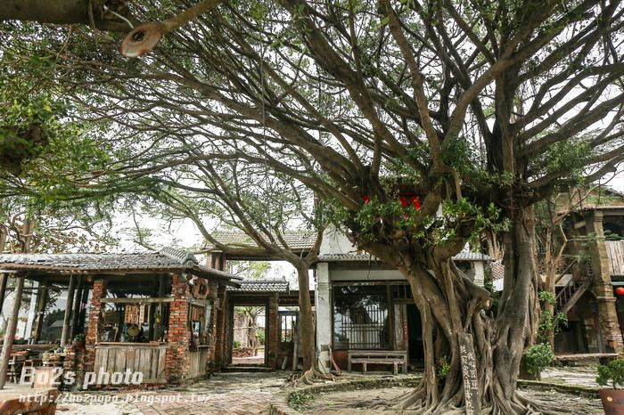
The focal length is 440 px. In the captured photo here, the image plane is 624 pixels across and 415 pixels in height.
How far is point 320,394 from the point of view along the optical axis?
987 centimetres

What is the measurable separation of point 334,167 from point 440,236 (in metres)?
1.96

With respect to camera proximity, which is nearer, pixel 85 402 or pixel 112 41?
pixel 112 41

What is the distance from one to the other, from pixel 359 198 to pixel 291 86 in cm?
203

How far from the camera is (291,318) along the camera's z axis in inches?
704

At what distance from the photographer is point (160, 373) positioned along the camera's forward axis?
11.5 m

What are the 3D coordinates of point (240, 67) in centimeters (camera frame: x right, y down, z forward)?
(-111, -217, 684)

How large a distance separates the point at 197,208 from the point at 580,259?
1475 cm

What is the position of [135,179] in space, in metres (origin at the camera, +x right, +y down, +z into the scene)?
(-3.15, -0.50, 7.89)

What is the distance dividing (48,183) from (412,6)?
5.15 m

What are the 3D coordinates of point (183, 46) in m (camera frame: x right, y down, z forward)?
(-2.18, -2.73, 7.51)

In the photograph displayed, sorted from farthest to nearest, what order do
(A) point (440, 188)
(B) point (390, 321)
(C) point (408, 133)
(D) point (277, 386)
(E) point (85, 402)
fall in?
(B) point (390, 321) > (D) point (277, 386) > (E) point (85, 402) > (C) point (408, 133) > (A) point (440, 188)

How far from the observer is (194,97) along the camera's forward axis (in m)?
7.97

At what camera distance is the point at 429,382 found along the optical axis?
6.97m

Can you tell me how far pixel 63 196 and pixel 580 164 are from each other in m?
7.27

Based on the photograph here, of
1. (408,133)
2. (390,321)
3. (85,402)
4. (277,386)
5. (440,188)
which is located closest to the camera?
(440,188)

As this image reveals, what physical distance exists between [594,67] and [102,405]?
1071cm

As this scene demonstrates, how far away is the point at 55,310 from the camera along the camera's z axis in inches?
597

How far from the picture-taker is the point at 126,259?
41.0 ft

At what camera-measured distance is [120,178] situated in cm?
776

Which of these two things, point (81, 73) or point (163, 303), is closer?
point (81, 73)

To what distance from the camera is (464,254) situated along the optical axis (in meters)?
14.6

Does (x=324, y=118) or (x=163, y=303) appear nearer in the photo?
(x=324, y=118)
